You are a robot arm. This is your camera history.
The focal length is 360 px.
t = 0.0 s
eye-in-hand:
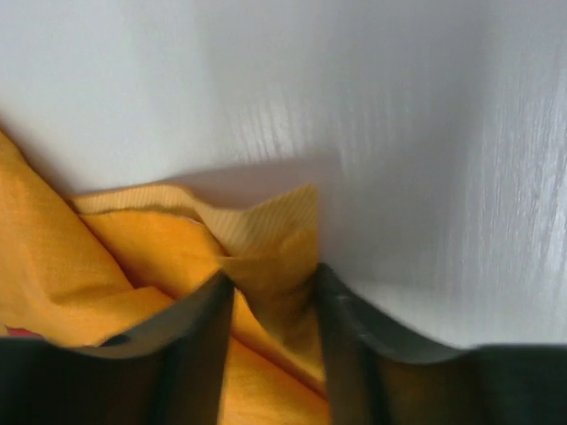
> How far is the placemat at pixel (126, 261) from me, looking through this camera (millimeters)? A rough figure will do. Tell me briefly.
208 millimeters from the camera.
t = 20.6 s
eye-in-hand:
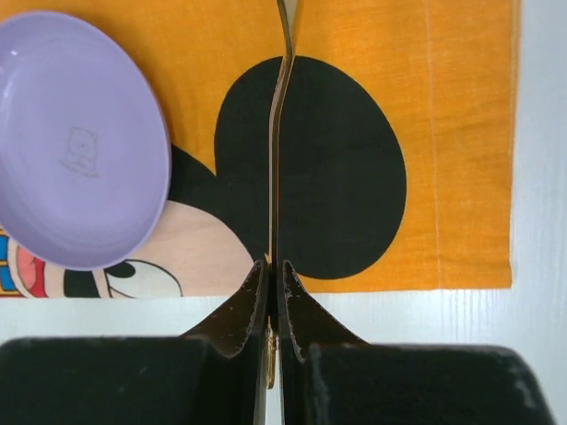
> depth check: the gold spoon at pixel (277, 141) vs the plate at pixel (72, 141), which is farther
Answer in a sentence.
The plate sits farther back.
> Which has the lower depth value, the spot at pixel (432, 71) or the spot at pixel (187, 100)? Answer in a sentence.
The spot at pixel (432, 71) is nearer the lens.
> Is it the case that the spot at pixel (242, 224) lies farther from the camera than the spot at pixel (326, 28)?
yes
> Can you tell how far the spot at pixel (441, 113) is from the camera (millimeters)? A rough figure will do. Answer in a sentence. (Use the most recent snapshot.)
It's 232 millimeters away.
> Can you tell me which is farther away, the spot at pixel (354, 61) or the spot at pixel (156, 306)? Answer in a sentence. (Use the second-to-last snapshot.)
I'd go with the spot at pixel (156, 306).
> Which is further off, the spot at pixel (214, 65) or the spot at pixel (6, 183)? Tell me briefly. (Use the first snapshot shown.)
Looks like the spot at pixel (6, 183).
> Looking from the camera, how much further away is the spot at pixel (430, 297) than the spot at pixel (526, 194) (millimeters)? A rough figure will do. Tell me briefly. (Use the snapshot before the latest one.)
29 millimeters behind.
